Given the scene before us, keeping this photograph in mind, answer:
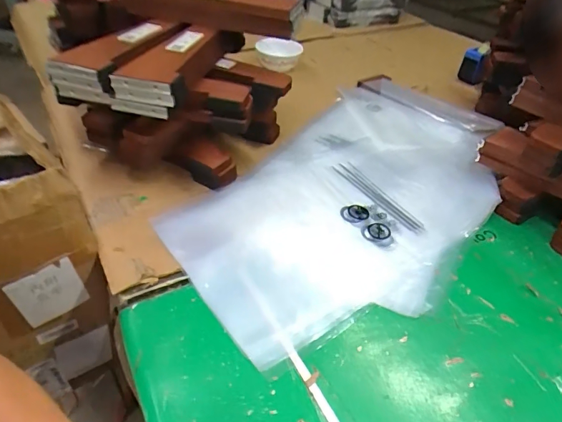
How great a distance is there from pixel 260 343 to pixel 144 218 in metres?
0.26

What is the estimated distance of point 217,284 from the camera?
0.51 m

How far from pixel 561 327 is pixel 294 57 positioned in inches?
30.45

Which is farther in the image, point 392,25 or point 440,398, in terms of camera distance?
point 392,25

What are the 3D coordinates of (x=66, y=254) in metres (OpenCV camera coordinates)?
(-0.261, 0.053, 0.494)

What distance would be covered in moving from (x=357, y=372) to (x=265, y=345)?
10.1 centimetres

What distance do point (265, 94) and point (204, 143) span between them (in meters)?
0.12

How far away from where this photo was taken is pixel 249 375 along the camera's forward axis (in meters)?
0.42

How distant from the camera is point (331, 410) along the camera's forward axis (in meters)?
0.39

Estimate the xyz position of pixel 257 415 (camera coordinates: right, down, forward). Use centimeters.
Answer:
(-2.3, 19.7, 39.1)

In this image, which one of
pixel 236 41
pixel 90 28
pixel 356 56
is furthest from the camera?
pixel 356 56

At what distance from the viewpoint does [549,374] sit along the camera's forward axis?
43.4 cm

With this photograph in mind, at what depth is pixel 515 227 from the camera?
61.1 cm

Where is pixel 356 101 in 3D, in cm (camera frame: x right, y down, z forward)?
(15.5, -22.5, 83.5)

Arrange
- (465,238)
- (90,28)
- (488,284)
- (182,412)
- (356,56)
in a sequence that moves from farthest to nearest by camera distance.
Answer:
(356,56) > (90,28) > (465,238) > (488,284) > (182,412)

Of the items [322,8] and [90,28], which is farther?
[322,8]

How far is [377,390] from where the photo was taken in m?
0.41

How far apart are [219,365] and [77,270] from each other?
0.23 meters

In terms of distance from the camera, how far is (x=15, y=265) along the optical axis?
46.0cm

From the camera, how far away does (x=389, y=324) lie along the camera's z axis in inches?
18.68

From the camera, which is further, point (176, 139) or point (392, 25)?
point (392, 25)

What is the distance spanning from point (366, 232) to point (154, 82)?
0.35 meters

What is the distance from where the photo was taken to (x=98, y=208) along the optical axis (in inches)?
23.48
